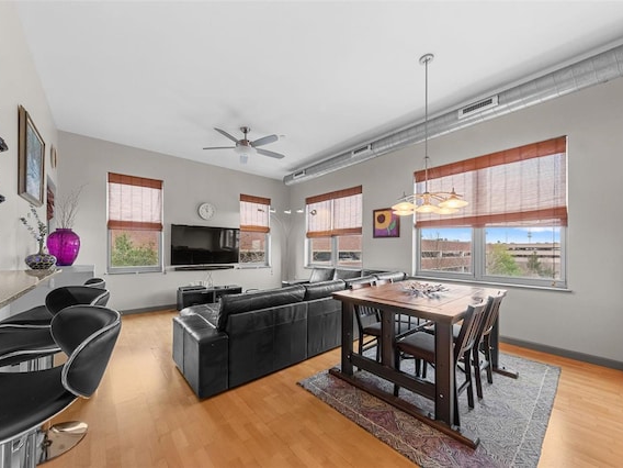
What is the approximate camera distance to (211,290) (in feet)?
17.1

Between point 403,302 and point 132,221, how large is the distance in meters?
4.92

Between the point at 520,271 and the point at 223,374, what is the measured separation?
148 inches

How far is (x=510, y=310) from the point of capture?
141 inches

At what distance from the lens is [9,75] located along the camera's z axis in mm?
1947

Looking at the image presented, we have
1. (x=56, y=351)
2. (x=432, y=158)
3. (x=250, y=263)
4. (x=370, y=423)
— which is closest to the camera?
(x=56, y=351)

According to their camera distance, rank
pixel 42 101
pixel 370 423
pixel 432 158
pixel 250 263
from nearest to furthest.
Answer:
pixel 370 423 → pixel 42 101 → pixel 432 158 → pixel 250 263

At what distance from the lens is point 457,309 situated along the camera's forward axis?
2098mm

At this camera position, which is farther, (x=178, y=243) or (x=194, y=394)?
(x=178, y=243)

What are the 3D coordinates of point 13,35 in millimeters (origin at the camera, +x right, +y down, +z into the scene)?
(-2330, -1546, 2019)

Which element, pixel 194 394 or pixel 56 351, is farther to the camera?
pixel 194 394

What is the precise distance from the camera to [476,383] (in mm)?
2328

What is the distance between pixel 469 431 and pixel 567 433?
2.19 feet

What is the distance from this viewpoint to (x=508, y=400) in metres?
2.32

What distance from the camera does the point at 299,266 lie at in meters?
6.95

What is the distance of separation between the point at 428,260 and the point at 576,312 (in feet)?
5.89

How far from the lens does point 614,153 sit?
2953 mm

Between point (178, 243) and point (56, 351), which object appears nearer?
point (56, 351)

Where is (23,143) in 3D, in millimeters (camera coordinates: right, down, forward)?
(-2445, -767, 2196)

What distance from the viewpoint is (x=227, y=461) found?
5.33 feet

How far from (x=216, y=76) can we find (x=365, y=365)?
10.7 ft

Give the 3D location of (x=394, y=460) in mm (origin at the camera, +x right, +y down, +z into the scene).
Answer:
(496, 1374, 1680)

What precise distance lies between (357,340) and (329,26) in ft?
11.6
